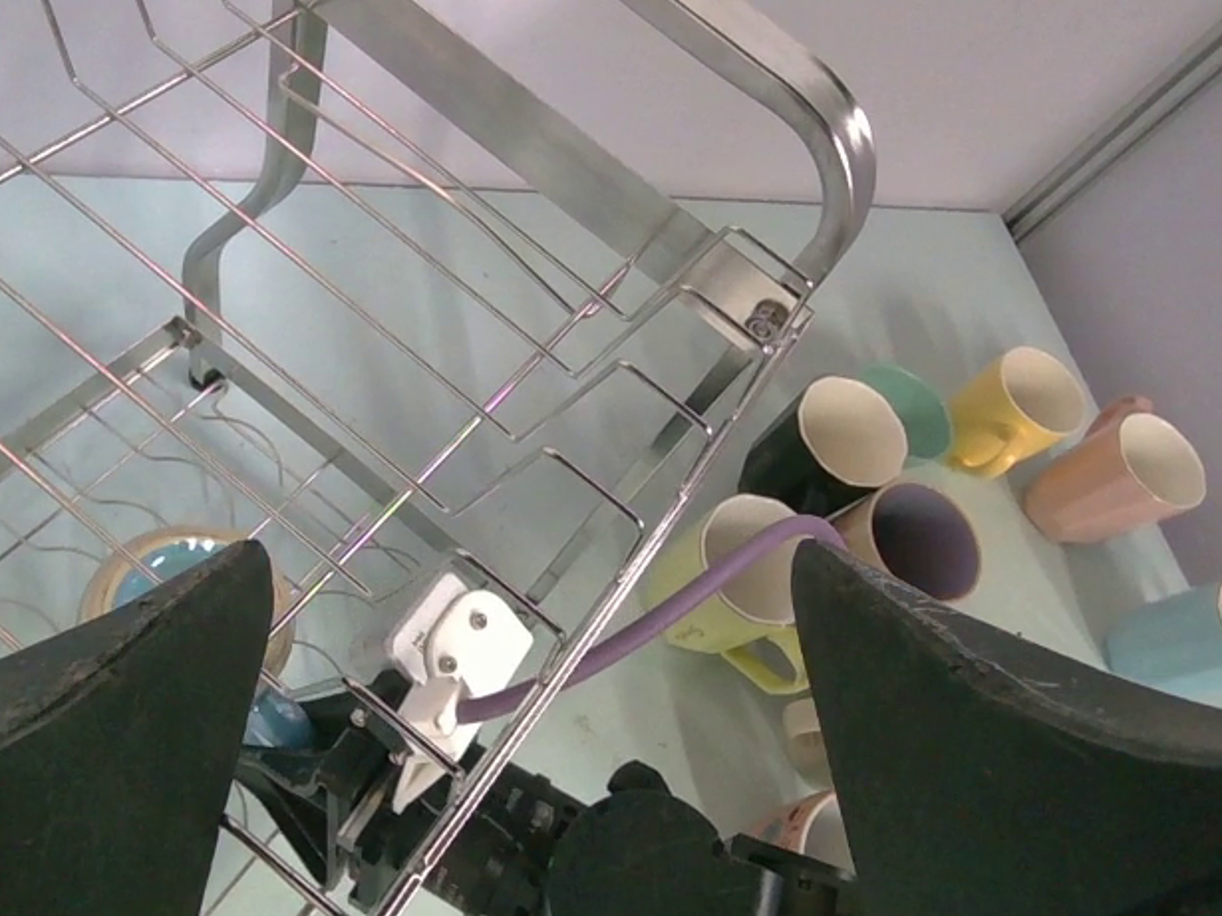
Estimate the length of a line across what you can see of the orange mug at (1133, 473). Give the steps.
Actual span ≈ 11.9 cm
Edges: (1066, 541), (1177, 430)
Apparent span = sqrt((1177 - 1066)^2 + (541 - 430)^2) = 157 px
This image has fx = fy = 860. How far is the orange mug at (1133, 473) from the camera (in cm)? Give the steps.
Depth = focal length * actual span / apparent span = 860 * 11.9 / 157 = 65.2 cm
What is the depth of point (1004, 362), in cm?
66.2
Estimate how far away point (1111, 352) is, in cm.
86.5
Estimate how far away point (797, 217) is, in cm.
82.3
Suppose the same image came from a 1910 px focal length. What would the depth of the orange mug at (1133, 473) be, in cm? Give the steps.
Depth = focal length * actual span / apparent span = 1910 * 11.9 / 157 = 144.8 cm
